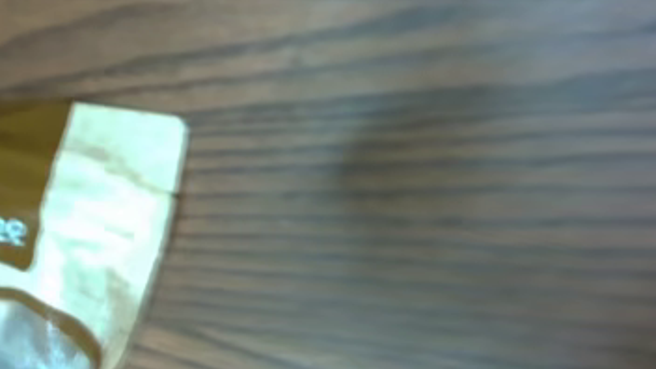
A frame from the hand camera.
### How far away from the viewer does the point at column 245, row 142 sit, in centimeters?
21.0 cm, roughly.

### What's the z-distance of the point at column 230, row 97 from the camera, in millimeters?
208 mm or so.

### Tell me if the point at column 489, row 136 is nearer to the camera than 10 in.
yes

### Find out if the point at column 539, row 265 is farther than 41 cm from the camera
no

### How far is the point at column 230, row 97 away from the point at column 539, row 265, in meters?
My estimate is 0.113 m.

